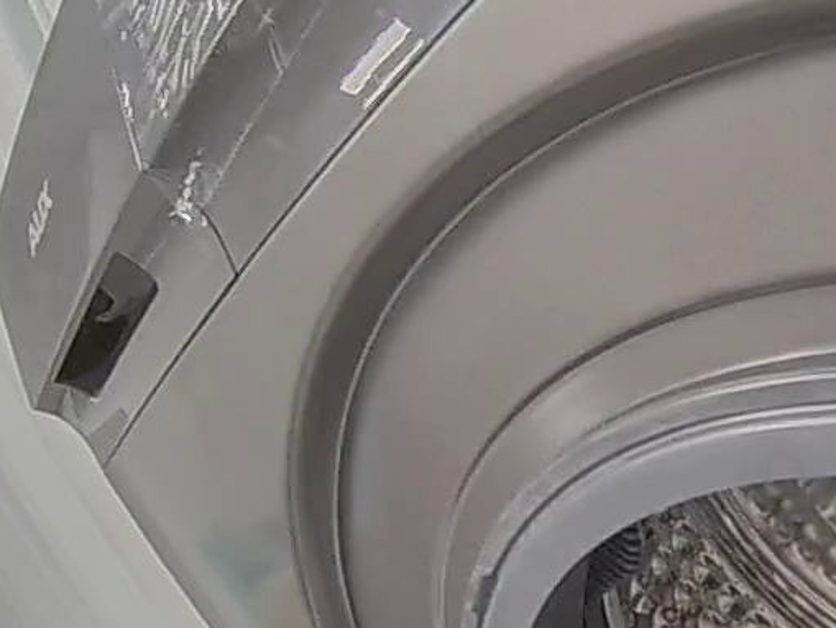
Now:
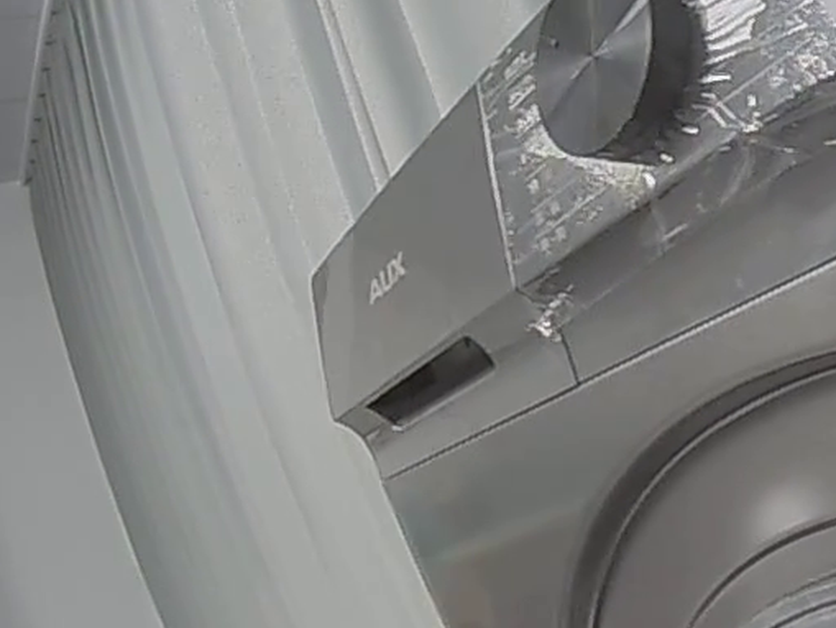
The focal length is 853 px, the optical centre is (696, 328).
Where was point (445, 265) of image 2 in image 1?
[89, 180]
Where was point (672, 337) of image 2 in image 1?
[318, 176]
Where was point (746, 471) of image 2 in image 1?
[453, 327]
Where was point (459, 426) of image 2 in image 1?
[145, 374]
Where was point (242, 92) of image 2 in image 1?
out of view
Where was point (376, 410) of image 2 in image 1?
[68, 383]
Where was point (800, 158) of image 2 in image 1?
out of view
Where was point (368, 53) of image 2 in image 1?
hidden
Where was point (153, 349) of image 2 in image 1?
out of view
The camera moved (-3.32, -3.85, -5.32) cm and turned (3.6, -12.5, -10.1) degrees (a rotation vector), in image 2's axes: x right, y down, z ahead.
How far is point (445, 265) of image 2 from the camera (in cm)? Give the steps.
Match in image 1: (89, 180)
Lens distortion: too large to triangulate
Estimated depth: about 33.5 cm
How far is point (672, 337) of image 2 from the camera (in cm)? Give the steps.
Match in image 1: (318, 176)
Lens distortion: too large to triangulate
Estimated depth: about 26.4 cm
